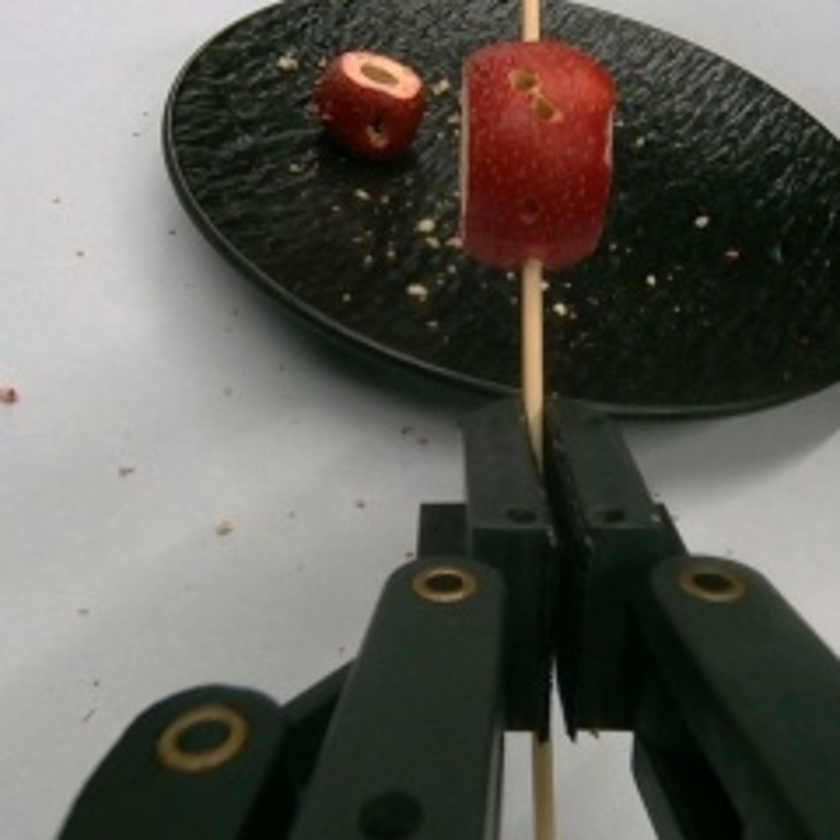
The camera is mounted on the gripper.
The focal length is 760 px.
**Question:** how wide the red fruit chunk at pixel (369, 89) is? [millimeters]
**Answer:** 28 millimeters

